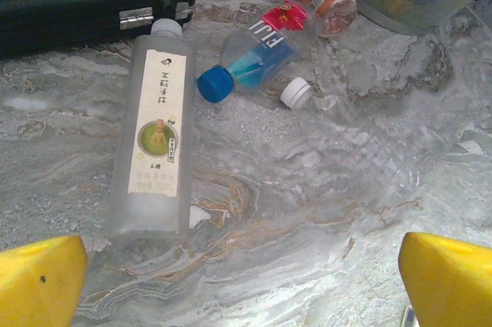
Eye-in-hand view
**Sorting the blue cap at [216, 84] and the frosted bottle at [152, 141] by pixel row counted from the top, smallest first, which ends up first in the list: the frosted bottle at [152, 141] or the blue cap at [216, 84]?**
the blue cap

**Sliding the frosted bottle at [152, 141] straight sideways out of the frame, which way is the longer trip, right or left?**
right

